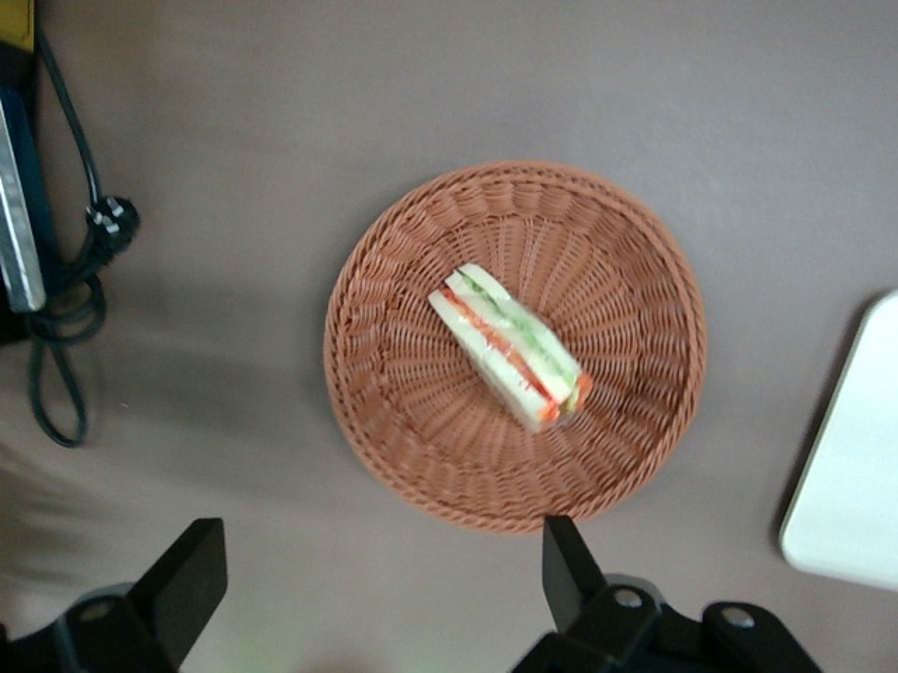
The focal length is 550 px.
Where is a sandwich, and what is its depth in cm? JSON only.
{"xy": [510, 347], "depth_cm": 37.3}
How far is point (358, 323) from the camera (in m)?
0.43
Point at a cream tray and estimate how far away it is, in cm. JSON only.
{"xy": [855, 477], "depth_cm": 48.9}
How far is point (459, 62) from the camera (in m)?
0.42
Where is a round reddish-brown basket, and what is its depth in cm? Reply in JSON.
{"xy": [393, 407], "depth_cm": 47.0}
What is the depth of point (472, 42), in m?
0.42
